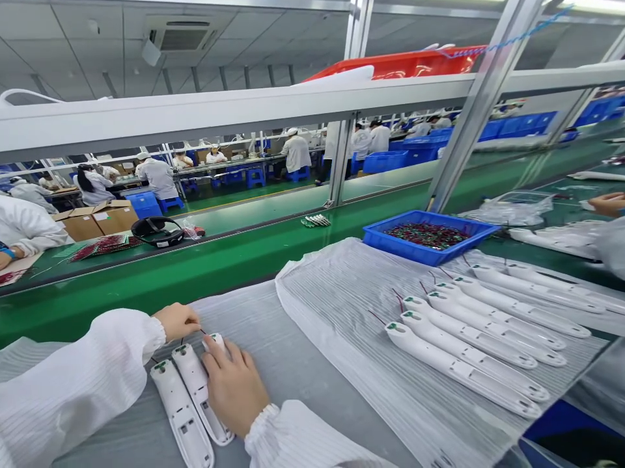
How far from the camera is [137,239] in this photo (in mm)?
654

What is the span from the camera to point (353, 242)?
26.82 inches

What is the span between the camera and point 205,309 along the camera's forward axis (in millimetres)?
387

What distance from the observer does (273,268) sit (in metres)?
0.607

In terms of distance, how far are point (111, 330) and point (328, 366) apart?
31.9 cm

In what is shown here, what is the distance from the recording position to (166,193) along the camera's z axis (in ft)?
8.980

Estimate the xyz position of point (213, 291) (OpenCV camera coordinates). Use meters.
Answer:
(-0.229, 0.192, 0.466)

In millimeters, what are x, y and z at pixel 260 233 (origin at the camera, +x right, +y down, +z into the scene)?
(-182, -1, 766)

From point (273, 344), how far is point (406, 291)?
0.305 metres

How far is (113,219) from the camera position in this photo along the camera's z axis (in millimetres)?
1257

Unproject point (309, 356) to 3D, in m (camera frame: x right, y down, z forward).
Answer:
(-0.006, 0.257, 0.359)

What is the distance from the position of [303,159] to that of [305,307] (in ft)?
14.871

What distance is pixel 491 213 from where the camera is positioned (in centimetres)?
95.6

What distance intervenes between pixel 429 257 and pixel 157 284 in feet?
2.174

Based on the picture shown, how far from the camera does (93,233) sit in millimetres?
1155

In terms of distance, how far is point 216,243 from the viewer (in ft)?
2.262
